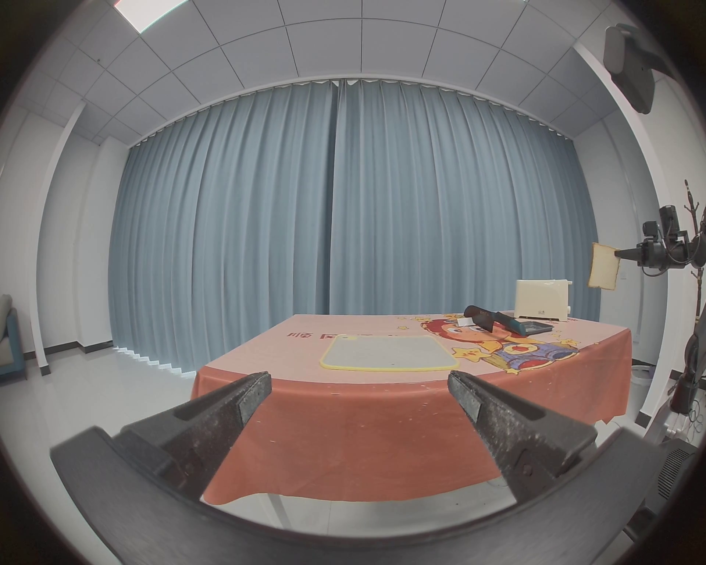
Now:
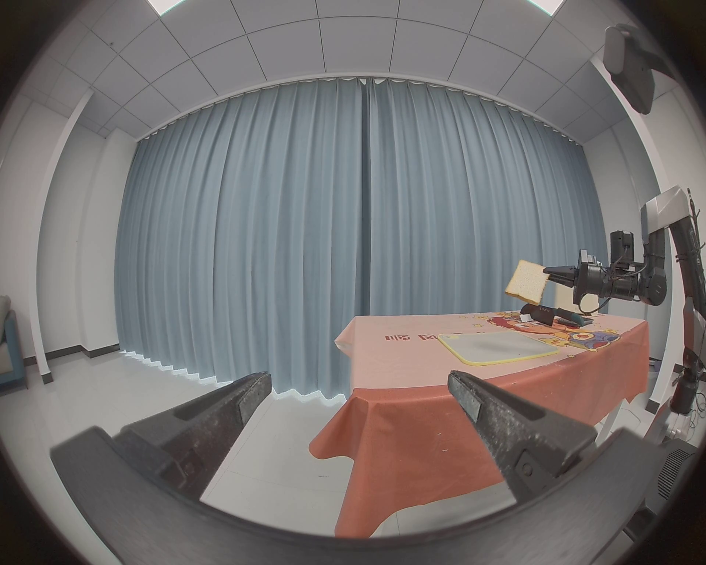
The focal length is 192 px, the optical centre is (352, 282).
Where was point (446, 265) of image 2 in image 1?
[410, 264]
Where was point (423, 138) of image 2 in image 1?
[391, 137]
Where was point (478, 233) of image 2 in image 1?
[446, 232]
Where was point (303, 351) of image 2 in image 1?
hidden
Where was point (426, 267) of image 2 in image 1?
[388, 268]
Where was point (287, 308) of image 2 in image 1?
[255, 306]
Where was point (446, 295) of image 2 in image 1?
[411, 295]
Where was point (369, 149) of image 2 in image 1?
[335, 151]
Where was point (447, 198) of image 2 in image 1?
[413, 197]
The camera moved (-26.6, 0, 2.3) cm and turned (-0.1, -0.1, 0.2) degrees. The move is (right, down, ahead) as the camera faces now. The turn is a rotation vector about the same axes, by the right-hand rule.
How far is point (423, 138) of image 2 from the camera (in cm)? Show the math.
Match in image 1: (391, 137)
Lens distortion: too large to triangulate
Estimated depth ≈ 130.0 cm
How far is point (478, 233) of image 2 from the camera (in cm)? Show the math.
Match in image 1: (446, 232)
Lens distortion: too large to triangulate
Estimated depth ≈ 128.9 cm
